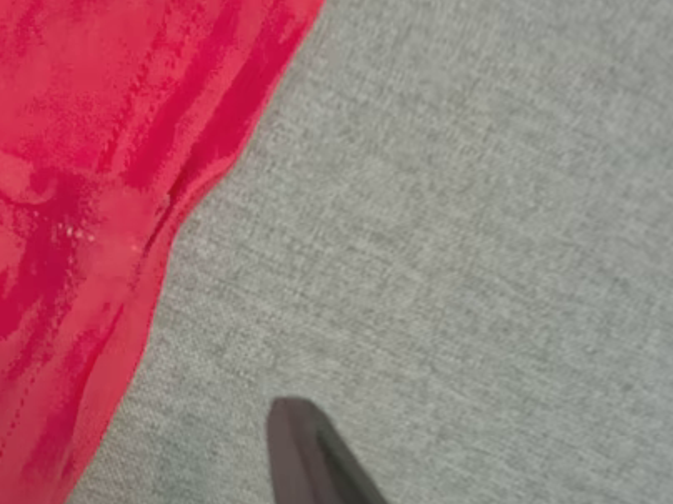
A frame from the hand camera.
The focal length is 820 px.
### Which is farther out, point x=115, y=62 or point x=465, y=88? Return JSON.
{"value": "point x=465, y=88"}

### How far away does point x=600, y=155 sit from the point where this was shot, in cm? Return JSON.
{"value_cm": 19.8}

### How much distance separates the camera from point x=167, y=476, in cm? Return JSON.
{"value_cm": 16.3}

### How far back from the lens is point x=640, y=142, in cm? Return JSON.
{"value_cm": 20.1}

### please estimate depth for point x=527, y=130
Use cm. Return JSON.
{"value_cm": 19.3}

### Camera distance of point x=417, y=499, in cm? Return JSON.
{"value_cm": 17.9}

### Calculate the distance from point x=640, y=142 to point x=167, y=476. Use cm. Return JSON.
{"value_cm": 12.1}

